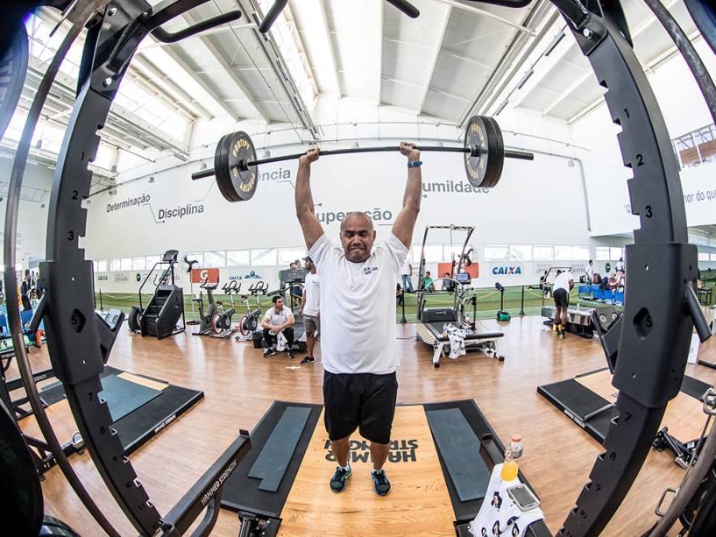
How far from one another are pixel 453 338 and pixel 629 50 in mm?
3720

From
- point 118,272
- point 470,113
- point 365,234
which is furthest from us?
point 118,272

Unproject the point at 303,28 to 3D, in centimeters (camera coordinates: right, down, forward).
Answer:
(-138, -624, 743)

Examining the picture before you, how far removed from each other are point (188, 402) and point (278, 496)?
5.66 feet

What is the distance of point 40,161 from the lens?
1282 centimetres

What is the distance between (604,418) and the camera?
94.7 inches

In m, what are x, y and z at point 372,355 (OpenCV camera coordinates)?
(0.09, 0.49, 1.59)

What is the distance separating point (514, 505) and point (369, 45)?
9300 mm

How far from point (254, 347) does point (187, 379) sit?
1.41 meters

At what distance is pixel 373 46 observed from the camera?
7.44 meters

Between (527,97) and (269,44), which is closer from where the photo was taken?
(269,44)

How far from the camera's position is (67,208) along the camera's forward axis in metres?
0.99

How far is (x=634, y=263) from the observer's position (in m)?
0.79

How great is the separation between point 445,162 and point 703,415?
390 inches

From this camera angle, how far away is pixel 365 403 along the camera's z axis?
162 centimetres

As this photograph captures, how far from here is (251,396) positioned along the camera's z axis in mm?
3245

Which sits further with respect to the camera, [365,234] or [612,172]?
[612,172]

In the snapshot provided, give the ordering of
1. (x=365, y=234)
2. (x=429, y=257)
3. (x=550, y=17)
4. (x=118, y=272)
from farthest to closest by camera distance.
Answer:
(x=118, y=272)
(x=429, y=257)
(x=550, y=17)
(x=365, y=234)

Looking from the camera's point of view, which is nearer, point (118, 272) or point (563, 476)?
point (563, 476)

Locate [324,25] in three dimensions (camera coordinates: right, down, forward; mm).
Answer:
(-797, -6020, 7064)

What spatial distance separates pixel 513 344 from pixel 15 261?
18.2ft

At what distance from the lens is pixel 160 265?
1329cm

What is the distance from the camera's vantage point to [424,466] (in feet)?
6.61
